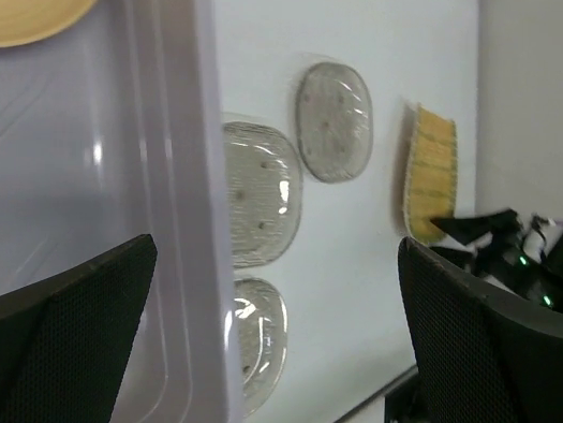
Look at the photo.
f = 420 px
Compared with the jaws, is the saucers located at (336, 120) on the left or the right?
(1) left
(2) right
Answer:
2
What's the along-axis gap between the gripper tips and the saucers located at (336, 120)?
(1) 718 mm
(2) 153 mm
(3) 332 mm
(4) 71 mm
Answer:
3
